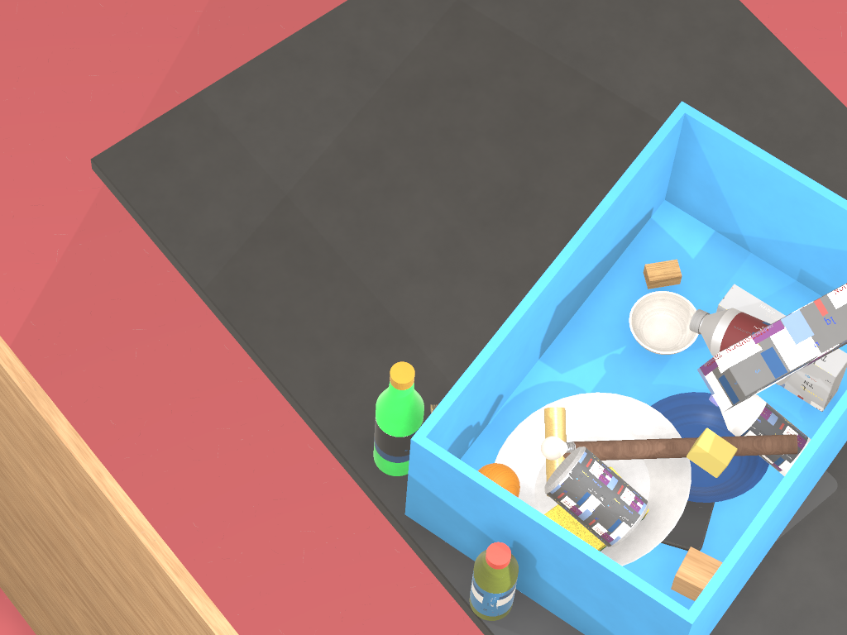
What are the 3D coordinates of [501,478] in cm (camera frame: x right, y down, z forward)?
(9.7, 20.0, 328.3)

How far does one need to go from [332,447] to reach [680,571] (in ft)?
1.558

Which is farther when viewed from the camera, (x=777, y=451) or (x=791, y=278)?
(x=791, y=278)

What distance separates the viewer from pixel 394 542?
4020 mm

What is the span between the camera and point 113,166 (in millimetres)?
3579

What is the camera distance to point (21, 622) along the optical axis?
12.914 feet

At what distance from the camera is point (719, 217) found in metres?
3.533

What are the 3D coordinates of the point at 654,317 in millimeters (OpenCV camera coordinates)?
(305, 1, 3492)

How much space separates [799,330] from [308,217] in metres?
0.710

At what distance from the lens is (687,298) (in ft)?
11.521

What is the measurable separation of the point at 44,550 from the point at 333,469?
0.716m

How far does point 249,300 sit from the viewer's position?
348.8 centimetres

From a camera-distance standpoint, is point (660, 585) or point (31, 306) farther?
point (31, 306)

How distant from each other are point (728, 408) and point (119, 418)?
1212 millimetres

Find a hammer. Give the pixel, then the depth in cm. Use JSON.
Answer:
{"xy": [659, 445], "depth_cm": 329.3}

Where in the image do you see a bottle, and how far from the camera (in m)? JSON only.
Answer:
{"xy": [494, 582], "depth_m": 3.190}

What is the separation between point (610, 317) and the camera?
3.493 meters

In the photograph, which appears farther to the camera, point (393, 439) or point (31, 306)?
point (31, 306)

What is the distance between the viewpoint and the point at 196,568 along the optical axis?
3.988 meters
